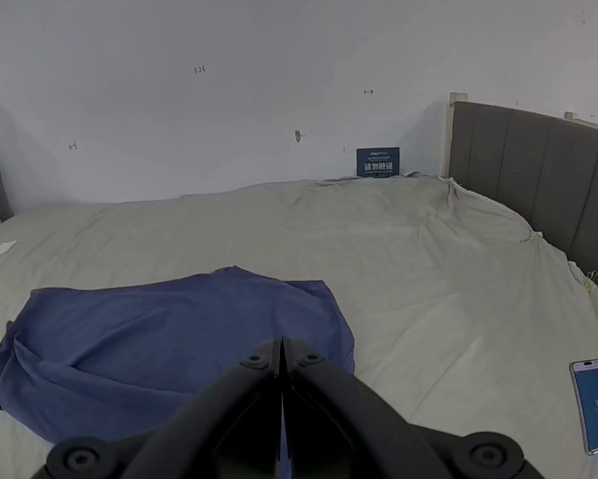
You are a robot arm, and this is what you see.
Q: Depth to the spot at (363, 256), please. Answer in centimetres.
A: approx. 58 centimetres
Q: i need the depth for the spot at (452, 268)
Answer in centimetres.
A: approx. 50 centimetres
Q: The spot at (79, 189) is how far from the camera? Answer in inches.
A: approx. 41 inches
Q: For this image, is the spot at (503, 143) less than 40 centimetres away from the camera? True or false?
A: false
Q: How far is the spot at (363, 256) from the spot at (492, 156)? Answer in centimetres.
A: approx. 53 centimetres
